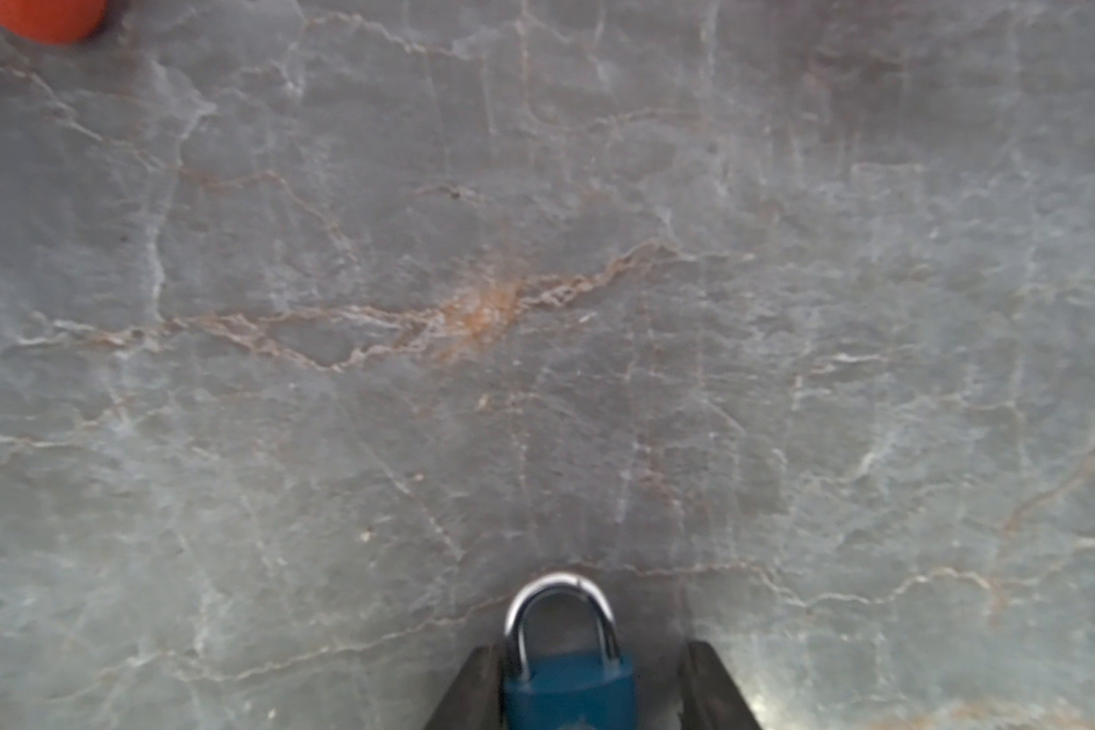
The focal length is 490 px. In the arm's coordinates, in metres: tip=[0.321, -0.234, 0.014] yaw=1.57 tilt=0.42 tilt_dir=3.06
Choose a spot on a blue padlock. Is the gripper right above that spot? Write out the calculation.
Blue padlock: pixel (567, 696)
Going straight down, the gripper lands at: (580, 681)
Offset right in the image ≈ -0.003 m
Offset up in the image ≈ 0.001 m
Image right, in the arm's axes = (cos(yaw), sin(yaw)) = (cos(1.57), sin(1.57)) = (0.001, 1.000)
Image up, in the arm's axes = (-sin(yaw), cos(yaw)) = (-1.000, 0.001)
Move = offset right * image right + offset up * image up = -0.003 * (0.001, 1.000) + 0.001 * (-1.000, 0.001) = (-0.001, -0.003) m
New position = tip + move = (0.321, -0.234) + (-0.001, -0.003) = (0.320, -0.237) m
Length of the move = sqrt((-0.001)^2 + (-0.003)^2) = 0.003 m
Lined up (within 0.02 m)? 0.003 < 0.02, so yes
